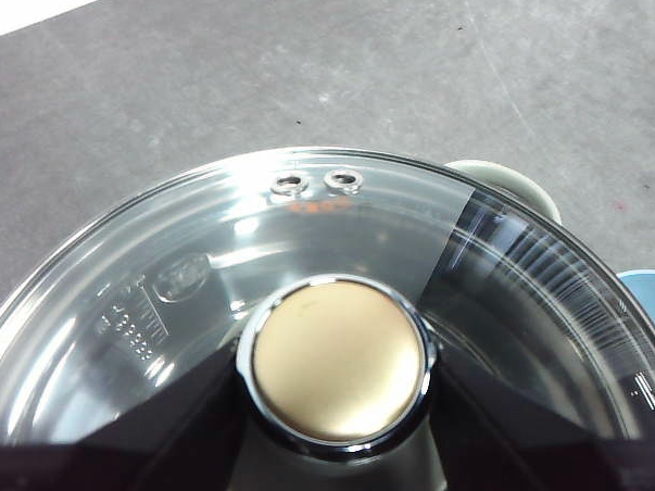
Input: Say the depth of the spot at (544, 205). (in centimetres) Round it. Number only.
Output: 24
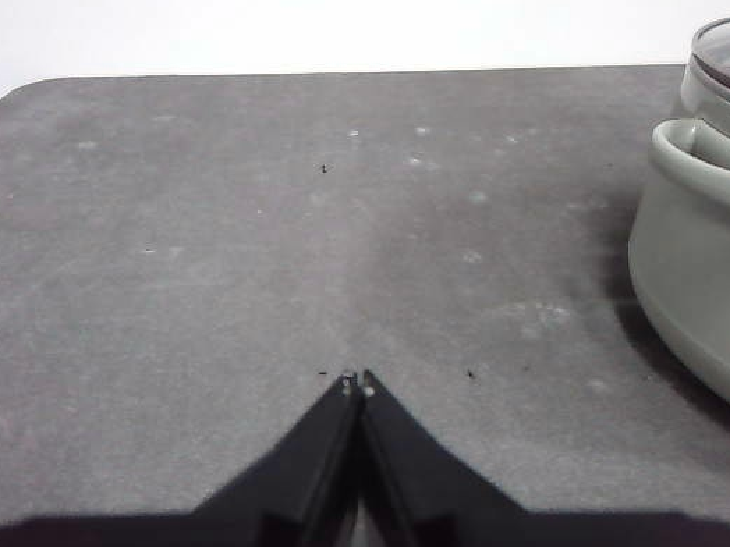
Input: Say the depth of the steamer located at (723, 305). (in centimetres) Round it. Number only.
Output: 26
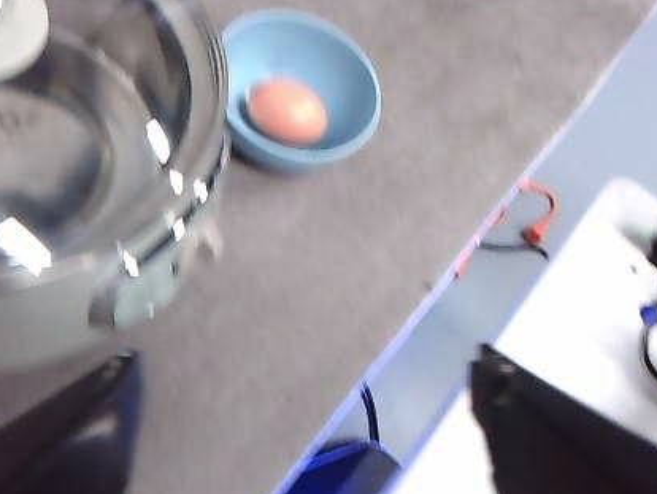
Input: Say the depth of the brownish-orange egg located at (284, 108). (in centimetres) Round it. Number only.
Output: 49
